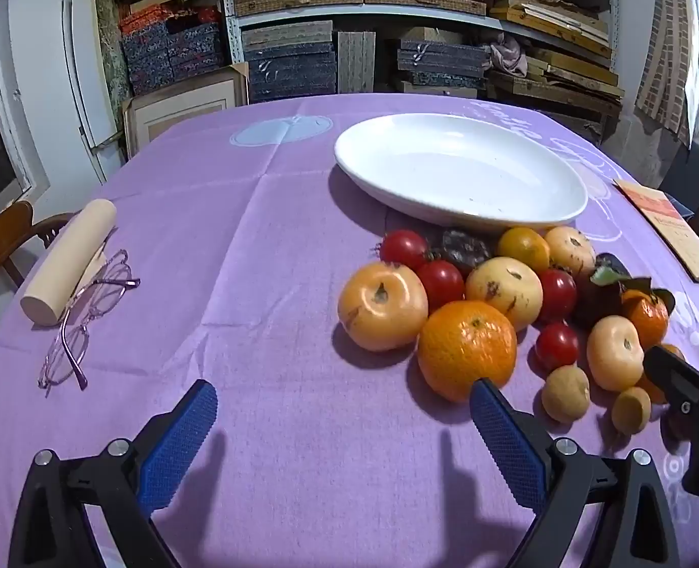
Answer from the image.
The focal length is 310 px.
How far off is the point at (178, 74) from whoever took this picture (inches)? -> That's 42.3 inches.
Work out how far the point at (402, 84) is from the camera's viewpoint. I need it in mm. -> Estimated at 1180 millimeters.
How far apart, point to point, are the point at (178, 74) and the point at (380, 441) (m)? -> Close to 1.651 meters.
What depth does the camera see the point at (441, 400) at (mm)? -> Around 142 millimeters.
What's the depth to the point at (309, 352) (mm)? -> It's roughly 165 millimeters from the lens.
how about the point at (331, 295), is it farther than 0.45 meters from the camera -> No.
